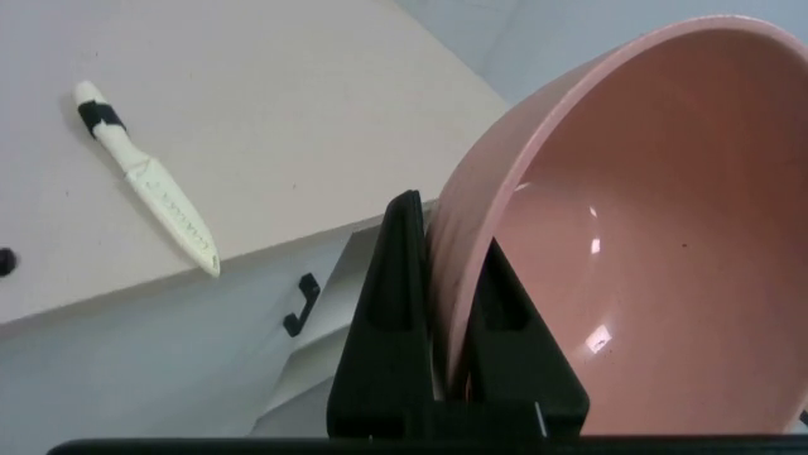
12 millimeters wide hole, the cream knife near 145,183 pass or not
No.
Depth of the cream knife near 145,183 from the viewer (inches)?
11.9 inches.
